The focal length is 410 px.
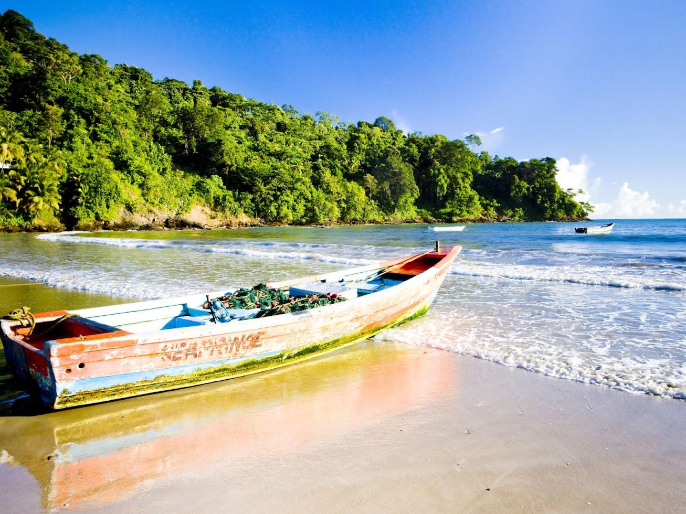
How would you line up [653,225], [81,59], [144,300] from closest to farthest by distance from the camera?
[144,300] → [81,59] → [653,225]

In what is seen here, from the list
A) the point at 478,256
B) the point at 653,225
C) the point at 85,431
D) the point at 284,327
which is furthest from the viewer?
the point at 653,225

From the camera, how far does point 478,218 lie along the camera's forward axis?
2937 inches

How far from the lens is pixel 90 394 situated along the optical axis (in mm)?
3418

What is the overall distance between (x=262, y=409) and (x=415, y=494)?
5.55ft

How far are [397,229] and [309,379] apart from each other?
42.0 metres

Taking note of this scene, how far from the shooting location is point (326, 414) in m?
3.52

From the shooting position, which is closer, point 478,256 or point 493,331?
point 493,331

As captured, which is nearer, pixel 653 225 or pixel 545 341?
pixel 545 341

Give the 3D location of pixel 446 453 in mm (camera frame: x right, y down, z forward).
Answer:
(727, 1378, 2822)

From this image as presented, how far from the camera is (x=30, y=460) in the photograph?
2867mm

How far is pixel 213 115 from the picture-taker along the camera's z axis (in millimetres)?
50269

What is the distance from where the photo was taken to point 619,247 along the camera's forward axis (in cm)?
2131

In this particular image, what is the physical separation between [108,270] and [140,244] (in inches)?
428

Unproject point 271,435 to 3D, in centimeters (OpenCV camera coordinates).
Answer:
(-54, 137, 318)

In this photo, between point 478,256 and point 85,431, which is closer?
point 85,431

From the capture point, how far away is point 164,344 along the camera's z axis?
361 centimetres

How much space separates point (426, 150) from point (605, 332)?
244 feet

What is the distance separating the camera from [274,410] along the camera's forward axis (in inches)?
143

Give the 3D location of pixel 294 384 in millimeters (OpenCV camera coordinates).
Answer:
(-490, 1317, 4248)

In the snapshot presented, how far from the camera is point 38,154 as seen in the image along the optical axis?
34.0 meters

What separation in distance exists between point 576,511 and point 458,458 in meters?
0.75

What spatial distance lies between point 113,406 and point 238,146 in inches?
1989
